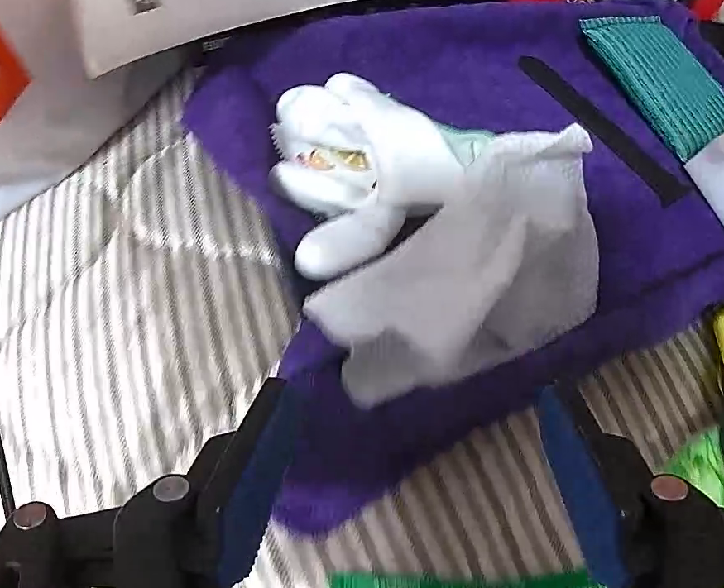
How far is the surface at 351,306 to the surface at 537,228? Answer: I'd say 71 millimeters.
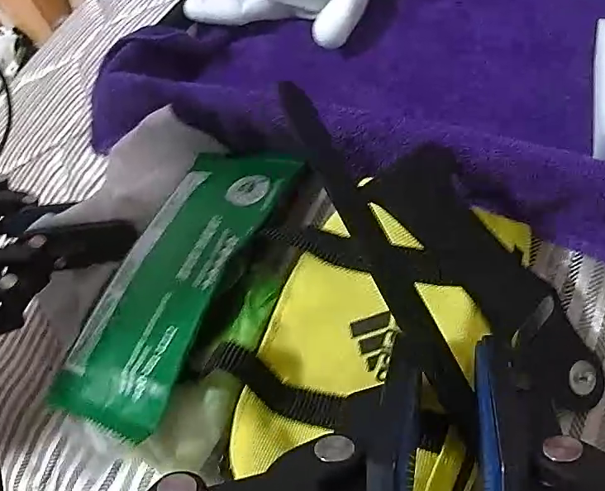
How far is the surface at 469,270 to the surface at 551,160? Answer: I'd say 40 millimeters.
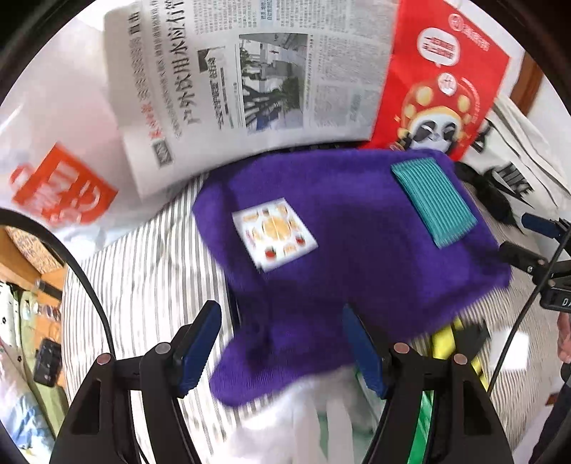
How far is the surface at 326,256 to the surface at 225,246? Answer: I'd say 95 millimeters.
